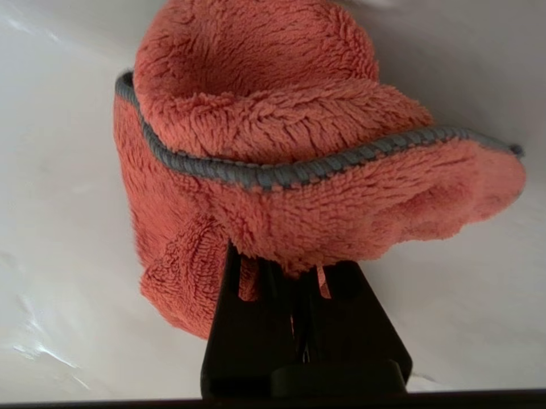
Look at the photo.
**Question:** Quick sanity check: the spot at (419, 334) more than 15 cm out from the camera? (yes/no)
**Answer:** Yes

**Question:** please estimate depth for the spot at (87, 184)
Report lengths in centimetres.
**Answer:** 19.9 cm

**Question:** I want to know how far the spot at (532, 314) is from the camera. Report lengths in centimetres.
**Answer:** 17.6 cm

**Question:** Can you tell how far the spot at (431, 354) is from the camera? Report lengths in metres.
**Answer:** 0.198 m

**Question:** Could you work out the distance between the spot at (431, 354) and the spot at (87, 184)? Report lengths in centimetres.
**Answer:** 20.9 cm

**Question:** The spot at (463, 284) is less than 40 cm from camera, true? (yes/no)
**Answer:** Yes

